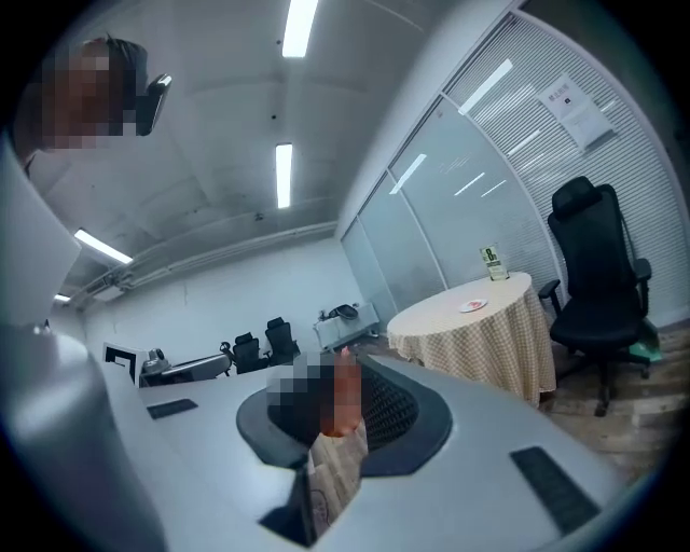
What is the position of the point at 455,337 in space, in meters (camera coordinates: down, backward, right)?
(0.268, -0.588, 0.462)

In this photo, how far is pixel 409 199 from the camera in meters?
1.78

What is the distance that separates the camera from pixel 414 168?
1550mm

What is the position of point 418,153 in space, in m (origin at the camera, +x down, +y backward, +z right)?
(-1.301, -1.425, 0.780)

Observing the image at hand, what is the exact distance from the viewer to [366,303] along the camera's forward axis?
3.56m

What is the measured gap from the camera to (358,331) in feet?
10.24

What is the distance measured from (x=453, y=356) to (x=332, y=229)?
362.1cm

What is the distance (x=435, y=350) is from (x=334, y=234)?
3.68 metres

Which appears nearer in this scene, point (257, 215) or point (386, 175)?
point (386, 175)

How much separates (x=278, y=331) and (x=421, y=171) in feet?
10.90

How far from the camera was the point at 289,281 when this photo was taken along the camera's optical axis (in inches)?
135.99

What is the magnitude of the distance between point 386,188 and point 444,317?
6.218 ft

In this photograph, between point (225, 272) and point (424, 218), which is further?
point (225, 272)

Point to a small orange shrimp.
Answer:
(345,397)

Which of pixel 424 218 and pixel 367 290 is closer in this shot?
pixel 424 218

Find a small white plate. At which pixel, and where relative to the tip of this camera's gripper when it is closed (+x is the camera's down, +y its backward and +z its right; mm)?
(472, 306), offset (109, -583, 643)

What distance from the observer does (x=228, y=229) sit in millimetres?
3114

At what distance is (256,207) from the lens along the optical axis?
10.856 feet

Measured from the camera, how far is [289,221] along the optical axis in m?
3.72
